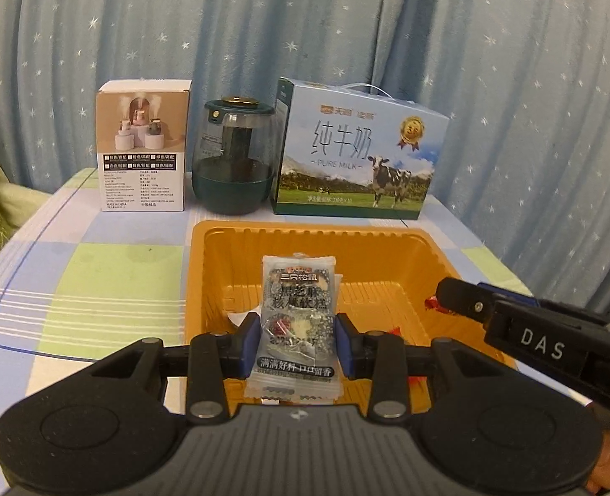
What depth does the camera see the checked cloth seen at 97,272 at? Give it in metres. 0.308
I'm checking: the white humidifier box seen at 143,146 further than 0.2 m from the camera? yes
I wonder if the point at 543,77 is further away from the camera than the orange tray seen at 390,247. yes
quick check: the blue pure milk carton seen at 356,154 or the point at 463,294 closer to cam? point at 463,294
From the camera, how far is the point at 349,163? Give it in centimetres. 47.4
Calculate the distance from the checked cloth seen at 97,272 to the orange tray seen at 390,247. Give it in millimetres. 348
